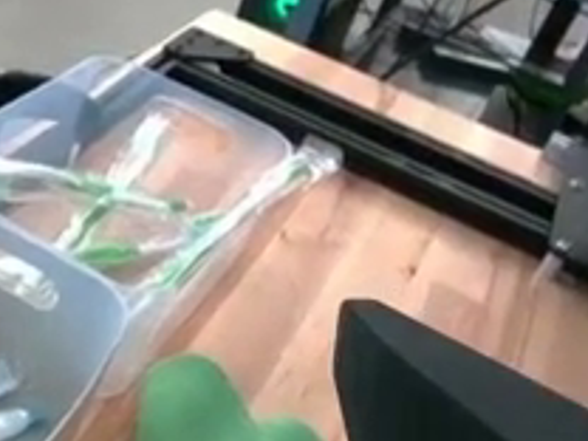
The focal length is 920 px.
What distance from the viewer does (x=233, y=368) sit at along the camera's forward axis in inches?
19.53

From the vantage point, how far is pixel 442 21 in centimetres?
296.9

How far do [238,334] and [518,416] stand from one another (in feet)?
1.464

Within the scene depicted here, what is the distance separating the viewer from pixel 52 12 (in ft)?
9.059

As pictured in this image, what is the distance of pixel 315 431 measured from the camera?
43.9 centimetres

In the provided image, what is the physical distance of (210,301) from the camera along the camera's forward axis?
0.536 meters

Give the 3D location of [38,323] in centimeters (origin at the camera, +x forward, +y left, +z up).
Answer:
(40.4, 11.6, -4.7)

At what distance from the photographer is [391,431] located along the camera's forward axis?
0.312 ft

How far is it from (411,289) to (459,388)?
0.533 metres

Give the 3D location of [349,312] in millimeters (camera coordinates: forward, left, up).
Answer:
(107, -6, -10)

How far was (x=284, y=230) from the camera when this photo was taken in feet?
2.035

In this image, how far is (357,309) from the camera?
10.7 cm

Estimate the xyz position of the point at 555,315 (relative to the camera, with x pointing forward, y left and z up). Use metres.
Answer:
(0.647, -0.163, -0.061)

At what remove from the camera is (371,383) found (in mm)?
99

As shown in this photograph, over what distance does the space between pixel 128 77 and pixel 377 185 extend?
21.8 cm

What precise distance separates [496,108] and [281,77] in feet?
6.636

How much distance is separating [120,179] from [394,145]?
0.965 ft
